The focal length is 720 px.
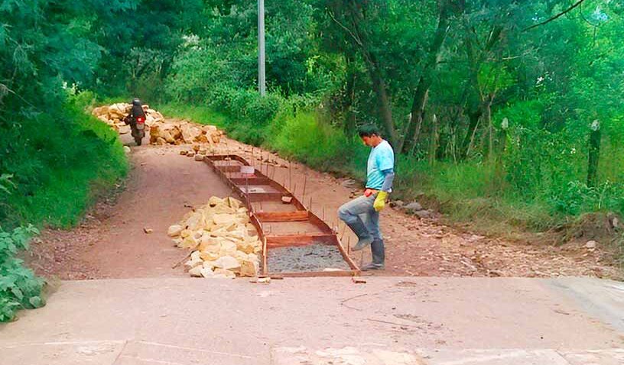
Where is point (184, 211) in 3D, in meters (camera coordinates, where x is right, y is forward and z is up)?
(-2.45, 13.84, -0.57)

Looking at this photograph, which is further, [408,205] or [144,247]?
[408,205]

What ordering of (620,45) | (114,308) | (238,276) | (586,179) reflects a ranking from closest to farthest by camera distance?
(114,308) < (238,276) < (586,179) < (620,45)

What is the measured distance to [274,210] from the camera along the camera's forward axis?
13.3 metres

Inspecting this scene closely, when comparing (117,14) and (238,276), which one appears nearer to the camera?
(238,276)

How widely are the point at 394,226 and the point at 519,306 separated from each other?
216 inches

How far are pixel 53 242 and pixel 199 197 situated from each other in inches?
186

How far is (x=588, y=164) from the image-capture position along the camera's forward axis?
1078cm

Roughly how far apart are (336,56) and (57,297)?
14908 millimetres

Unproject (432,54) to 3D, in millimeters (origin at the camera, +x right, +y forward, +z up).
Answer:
(2658, 16098, 2831)

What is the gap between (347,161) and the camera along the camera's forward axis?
18523mm

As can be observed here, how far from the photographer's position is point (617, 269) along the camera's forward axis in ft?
28.3

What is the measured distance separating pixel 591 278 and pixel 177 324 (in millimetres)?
4703

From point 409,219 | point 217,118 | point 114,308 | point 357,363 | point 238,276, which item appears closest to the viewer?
point 357,363

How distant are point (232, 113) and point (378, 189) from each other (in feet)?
76.8

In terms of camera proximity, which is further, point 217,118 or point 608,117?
point 217,118

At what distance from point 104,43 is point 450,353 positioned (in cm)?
1122

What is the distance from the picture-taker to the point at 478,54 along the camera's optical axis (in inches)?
631

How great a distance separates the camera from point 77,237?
38.1 ft

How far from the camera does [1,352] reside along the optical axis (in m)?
5.22

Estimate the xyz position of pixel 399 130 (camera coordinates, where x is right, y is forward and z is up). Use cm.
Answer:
(226, 1884, 136)

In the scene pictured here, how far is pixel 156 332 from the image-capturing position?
18.9ft

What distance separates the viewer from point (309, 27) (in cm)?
2710
